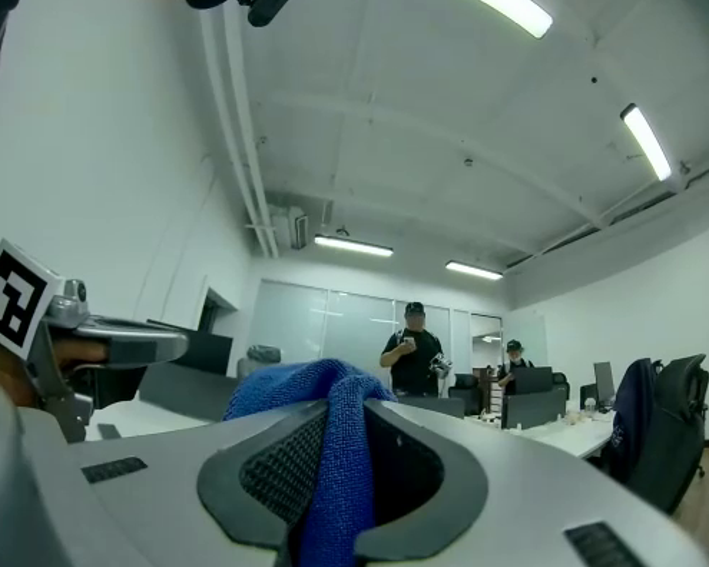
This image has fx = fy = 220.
quick q: the surface at <199, 120> under 0.9 metres from the cam? (Y/N) N
Which is at a greater distance from the camera, the surface at <198, 357> or the surface at <433, 136>? the surface at <433, 136>
Give me the direct distance from the surface at <285, 141> to the surface at <199, 120>. Use m. approx. 1.05 metres
